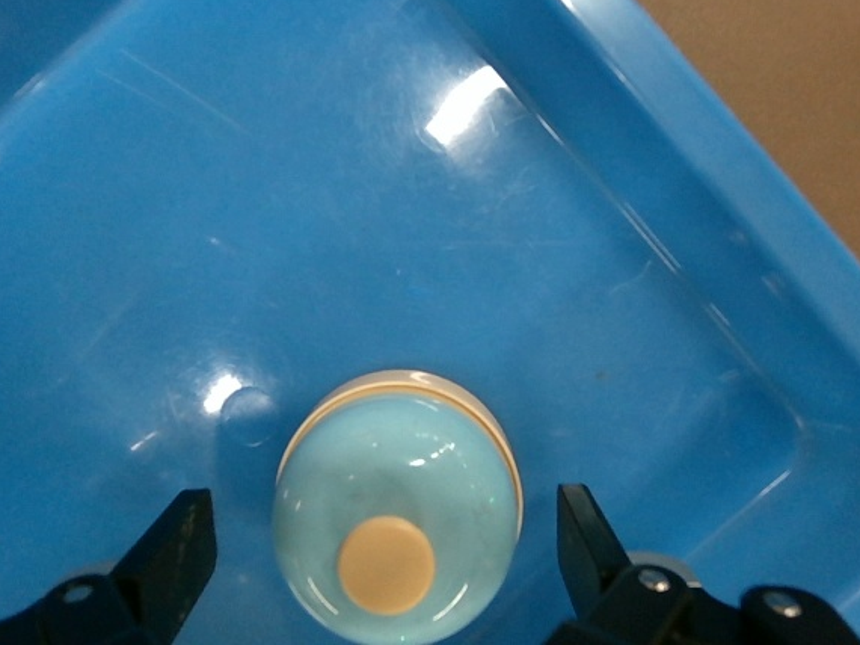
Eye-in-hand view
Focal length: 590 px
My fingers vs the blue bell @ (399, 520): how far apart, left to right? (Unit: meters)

Close to 0.005 m right.

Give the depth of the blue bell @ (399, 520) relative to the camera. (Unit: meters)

Looks like 0.133 m.

